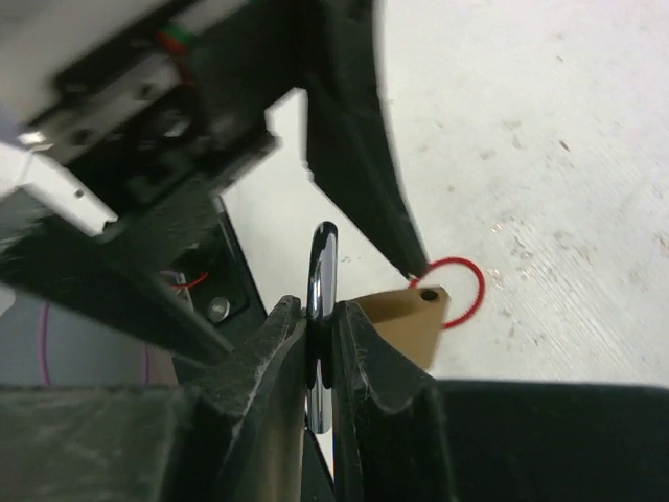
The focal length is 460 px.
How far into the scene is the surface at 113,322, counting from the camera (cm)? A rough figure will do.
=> 13 cm.
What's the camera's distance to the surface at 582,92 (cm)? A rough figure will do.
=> 43 cm.
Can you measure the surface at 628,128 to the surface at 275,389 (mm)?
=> 447 mm.
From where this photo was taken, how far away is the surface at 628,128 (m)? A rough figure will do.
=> 0.41 m.
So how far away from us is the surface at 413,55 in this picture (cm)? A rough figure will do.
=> 53 cm.
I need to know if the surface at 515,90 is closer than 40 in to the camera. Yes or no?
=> Yes.
